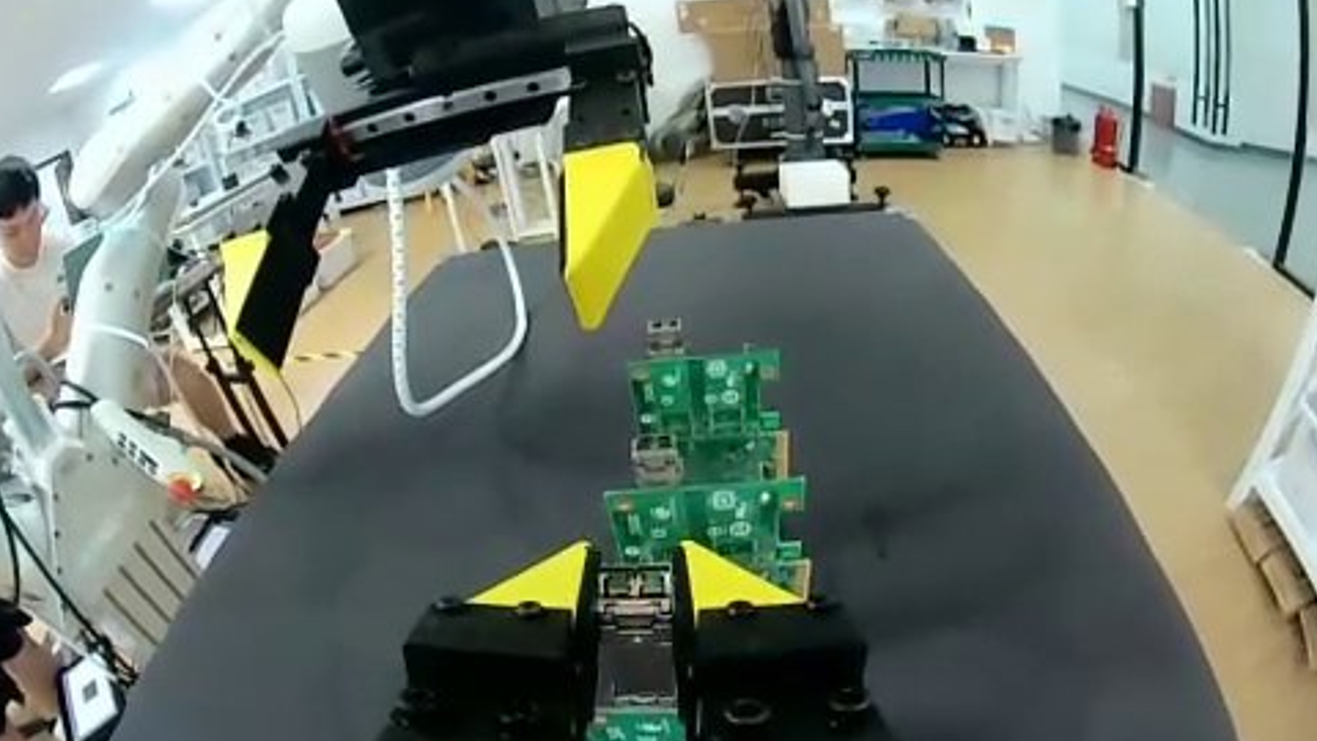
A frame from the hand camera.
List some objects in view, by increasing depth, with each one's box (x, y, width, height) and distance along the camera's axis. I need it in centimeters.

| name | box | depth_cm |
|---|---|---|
| red fire extinguisher | [1092, 107, 27, 60] | 311.9 |
| black trash can | [1051, 115, 33, 41] | 345.0 |
| cardboard box | [702, 27, 143, 55] | 353.5 |
| cardboard box | [980, 25, 38, 30] | 365.4 |
| cardboard box | [886, 14, 55, 33] | 373.0 |

